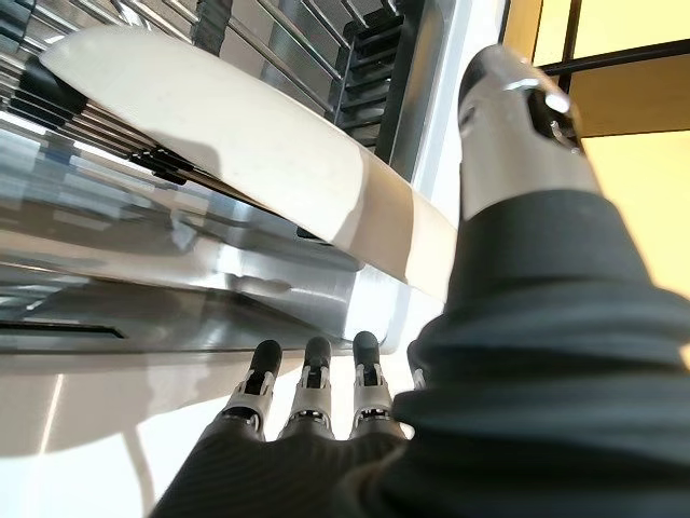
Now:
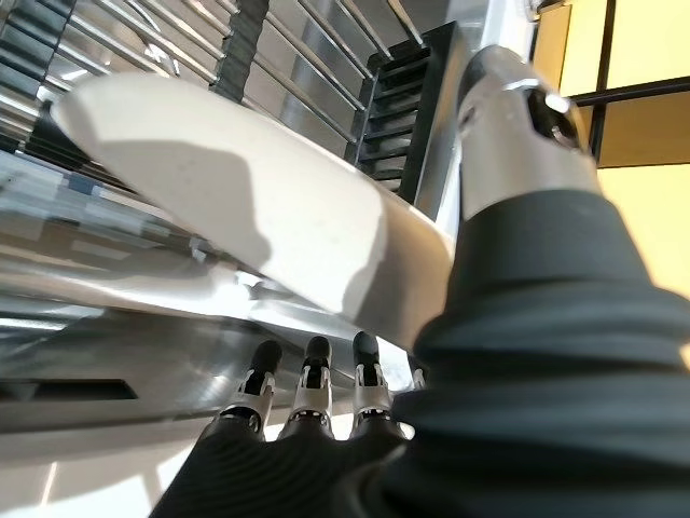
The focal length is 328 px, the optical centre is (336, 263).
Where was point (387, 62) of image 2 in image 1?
[362, 30]
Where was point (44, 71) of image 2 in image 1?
[22, 32]
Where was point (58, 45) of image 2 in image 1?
[35, 6]
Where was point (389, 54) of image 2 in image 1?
[364, 22]
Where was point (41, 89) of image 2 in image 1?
[19, 49]
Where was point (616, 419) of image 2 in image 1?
on the gripper
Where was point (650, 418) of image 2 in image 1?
on the gripper
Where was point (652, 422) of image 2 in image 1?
on the gripper
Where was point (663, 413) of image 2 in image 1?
on the gripper
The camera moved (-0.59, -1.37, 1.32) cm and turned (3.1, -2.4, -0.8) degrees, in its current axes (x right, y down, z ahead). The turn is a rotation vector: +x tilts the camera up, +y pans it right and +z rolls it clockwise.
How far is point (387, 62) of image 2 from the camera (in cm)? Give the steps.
Match in image 1: (362, 30)
Lens distortion: small
Corrected for the turn = (362, 30) rotated by (-3.1, 2.4, 0.8) degrees = (378, 55)
Disparity in x = 378 − 387 = -9 px, too small to triangulate
Depth ≈ 27.9 cm
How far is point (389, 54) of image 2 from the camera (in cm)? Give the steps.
Match in image 1: (364, 22)
Lens distortion: small
Corrected for the turn = (364, 22) rotated by (-3.1, 2.4, 0.8) degrees = (380, 48)
Disparity in x = 380 − 389 = -9 px, too small to triangulate
Depth ≈ 27.8 cm
